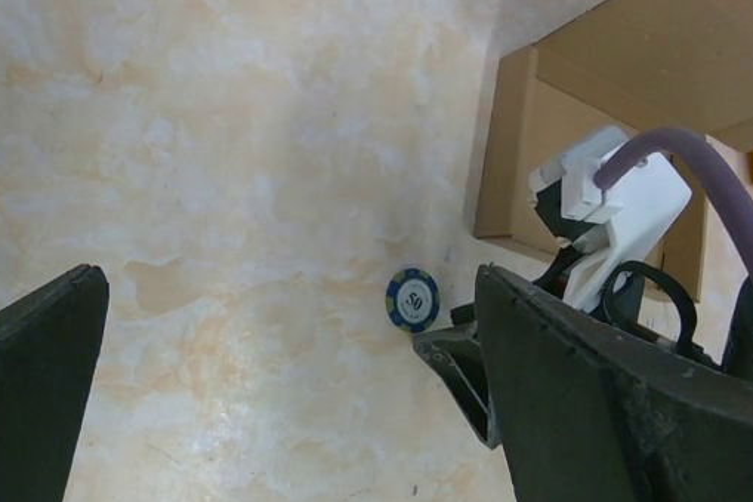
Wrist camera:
- From the camera's view, to reach the blue-and-white poker chip at (410, 289), which way must the box at (741, 51) travel horizontally?
- Left
- To put the box at (741, 51) at the blue-and-white poker chip at (410, 289), which way in the frame must it move? Answer with up or down.
- Down
- Will moving the gripper forward by 300 mm undershoot the blue-and-white poker chip at (410, 289) at the fingertips? Answer yes or no.
- No
